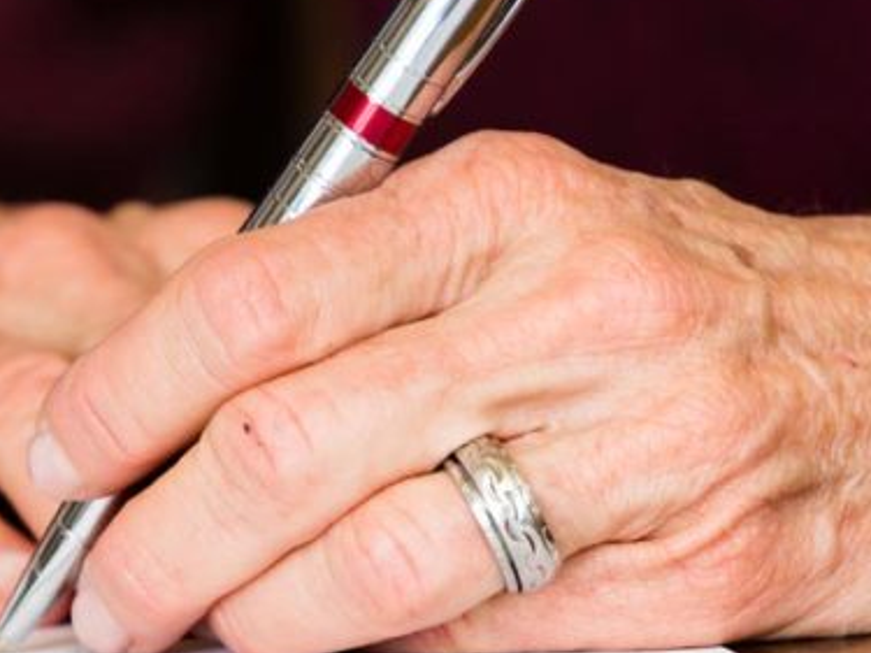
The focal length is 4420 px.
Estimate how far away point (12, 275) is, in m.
0.728
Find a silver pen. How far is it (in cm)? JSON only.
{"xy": [389, 96], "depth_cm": 62.8}
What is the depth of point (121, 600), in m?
0.617
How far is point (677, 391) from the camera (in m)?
0.617
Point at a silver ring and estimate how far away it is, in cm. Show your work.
Pixel: (505, 514)
Endpoints: (470, 442), (542, 586)
Size in the image = sqrt((542 - 470)**2 + (586 - 442)**2) = 161 px
Actual size ~ 2.2 cm
Distance = focal length * actual size / size in the image = 4420 * 2.2 / 161 = 60.4 cm
